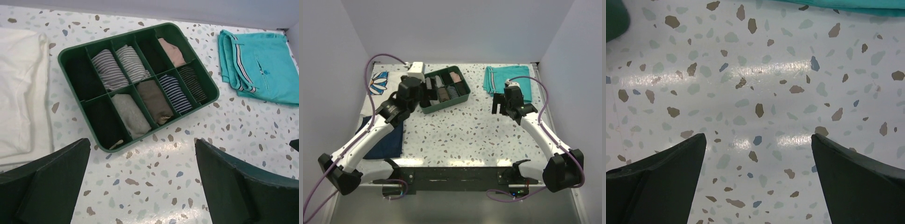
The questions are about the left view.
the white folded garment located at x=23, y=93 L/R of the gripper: Left.
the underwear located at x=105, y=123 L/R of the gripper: Left.
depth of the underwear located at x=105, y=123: 14.6 inches.
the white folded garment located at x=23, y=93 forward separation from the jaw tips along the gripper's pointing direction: 8.0 inches.
